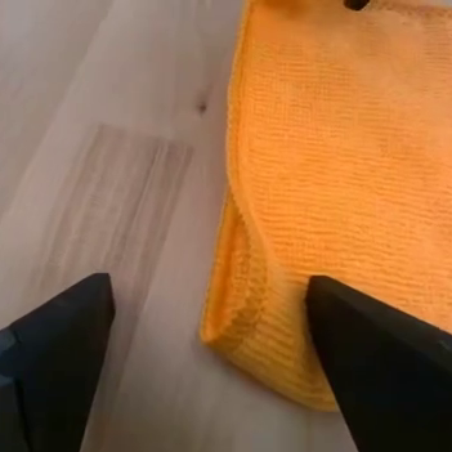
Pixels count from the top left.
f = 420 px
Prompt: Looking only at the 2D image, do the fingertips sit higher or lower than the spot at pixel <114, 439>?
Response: Higher.

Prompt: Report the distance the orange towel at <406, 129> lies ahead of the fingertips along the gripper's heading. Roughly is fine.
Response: 0.03 metres.

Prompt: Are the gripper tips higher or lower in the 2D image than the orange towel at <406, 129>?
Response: Lower.

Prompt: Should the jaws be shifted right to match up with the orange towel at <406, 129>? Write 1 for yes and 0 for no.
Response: 1

